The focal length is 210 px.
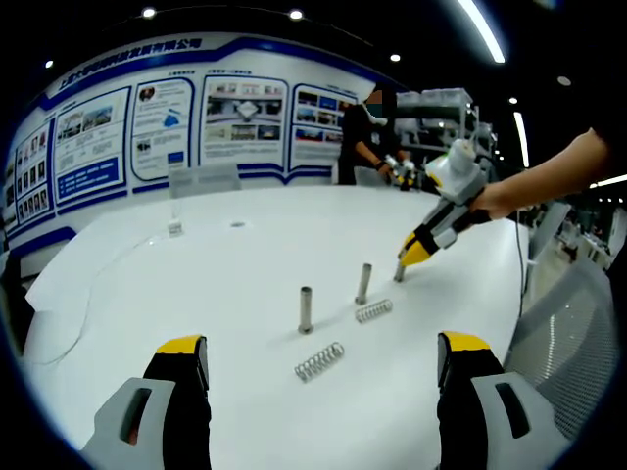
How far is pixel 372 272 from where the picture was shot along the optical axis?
1.151 ft

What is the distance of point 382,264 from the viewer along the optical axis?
379mm

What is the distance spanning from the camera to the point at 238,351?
0.600ft

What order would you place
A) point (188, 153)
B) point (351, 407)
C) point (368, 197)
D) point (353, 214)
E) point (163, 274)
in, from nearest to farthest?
point (351, 407), point (163, 274), point (353, 214), point (368, 197), point (188, 153)

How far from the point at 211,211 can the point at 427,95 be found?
2706 millimetres

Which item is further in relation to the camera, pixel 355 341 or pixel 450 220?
pixel 450 220

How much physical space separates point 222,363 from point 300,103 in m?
2.559

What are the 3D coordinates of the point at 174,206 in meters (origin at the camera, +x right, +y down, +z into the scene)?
(-0.614, -0.142, 0.719)

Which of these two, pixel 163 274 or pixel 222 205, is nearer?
pixel 163 274

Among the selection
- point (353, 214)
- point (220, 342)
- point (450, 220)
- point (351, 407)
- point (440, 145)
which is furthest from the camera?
point (440, 145)

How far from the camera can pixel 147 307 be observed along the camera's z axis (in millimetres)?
205

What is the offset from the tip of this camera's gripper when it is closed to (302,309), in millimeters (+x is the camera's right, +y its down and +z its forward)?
(-22, 15, 91)

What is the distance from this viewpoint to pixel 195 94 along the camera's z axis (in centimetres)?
141.8

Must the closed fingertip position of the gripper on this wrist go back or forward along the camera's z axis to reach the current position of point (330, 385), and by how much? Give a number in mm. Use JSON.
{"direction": "forward", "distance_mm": 41}

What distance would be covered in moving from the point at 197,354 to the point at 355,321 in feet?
0.651

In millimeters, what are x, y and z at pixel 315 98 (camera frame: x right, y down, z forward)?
(-45, -1721, 2111)

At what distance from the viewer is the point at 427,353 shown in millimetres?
185

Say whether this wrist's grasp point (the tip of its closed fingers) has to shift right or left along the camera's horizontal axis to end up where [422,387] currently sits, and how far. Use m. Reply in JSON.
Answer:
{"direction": "right", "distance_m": 0.097}

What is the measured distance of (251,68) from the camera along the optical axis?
1586 millimetres

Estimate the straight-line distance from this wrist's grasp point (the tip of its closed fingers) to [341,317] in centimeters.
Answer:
13.7

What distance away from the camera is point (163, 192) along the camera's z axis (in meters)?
1.644

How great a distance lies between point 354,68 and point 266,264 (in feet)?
10.227

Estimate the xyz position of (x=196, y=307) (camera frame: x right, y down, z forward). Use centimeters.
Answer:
(-16.4, 9.1, 23.1)

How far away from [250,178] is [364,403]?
90.43 inches

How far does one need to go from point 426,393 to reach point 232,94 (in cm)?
244.0

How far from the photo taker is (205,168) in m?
0.974

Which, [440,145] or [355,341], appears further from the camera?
[440,145]
